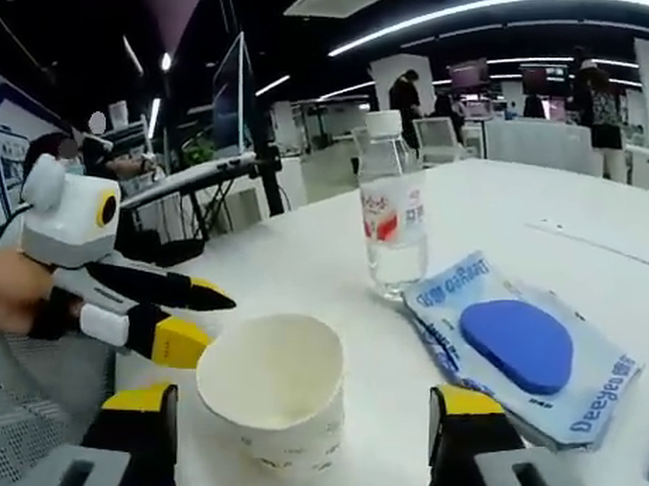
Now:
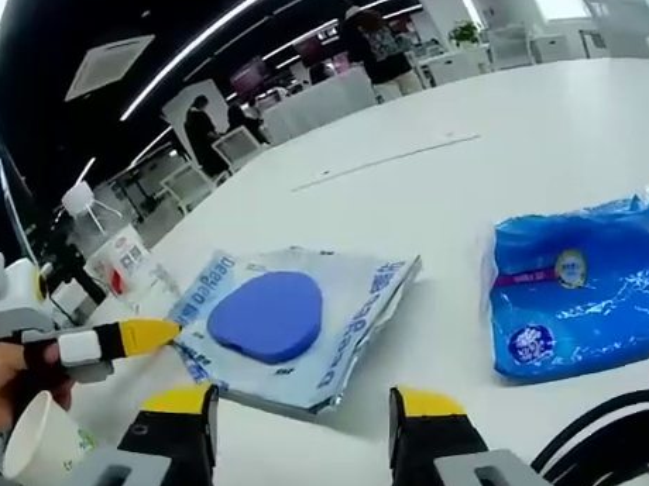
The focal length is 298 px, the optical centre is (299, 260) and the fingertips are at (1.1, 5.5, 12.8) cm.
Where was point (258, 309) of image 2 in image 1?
[519, 333]
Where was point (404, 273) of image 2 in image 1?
[634, 372]
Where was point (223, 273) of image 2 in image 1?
[476, 275]
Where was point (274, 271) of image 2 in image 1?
[531, 304]
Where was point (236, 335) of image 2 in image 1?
[494, 347]
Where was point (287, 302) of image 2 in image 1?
[545, 341]
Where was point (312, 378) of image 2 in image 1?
[564, 419]
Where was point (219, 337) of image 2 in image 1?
[474, 339]
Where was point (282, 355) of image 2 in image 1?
[539, 388]
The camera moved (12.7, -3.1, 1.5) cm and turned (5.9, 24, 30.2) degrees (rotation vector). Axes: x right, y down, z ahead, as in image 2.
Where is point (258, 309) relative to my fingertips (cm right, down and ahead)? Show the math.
Match in image 1: (519, 333)
Lens distortion: too large to triangulate
Estimated depth ≈ 21.6 cm
Right of the camera = (x − centre x) × depth / focal length = (258 − 299) × 21.6 / 298 = -3.0 cm
Down from the camera = (y − centre y) × depth / focal length = (309 − 260) × 21.6 / 298 = 3.6 cm
From the fingertips = (right, down, depth) − fingertips = (-3.0, 3.6, 21.6) − (1.1, 5.5, 12.8) = (-4.1, -1.9, 8.8) cm
Would closing now pinch that exact spot? no
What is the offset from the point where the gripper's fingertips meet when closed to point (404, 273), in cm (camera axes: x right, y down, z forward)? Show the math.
Match in image 1: (634, 372)
Lens distortion: too large to triangulate
Estimated depth ≈ 16.2 cm
Right of the camera ≈ 5.9 cm
Down from the camera ≈ 0.8 cm
From the fingertips = (right, down, depth) − fingertips = (5.9, 0.8, 16.2) − (1.1, 5.5, 12.8) = (4.8, -4.7, 3.4) cm
Would closing now pinch that exact spot? no
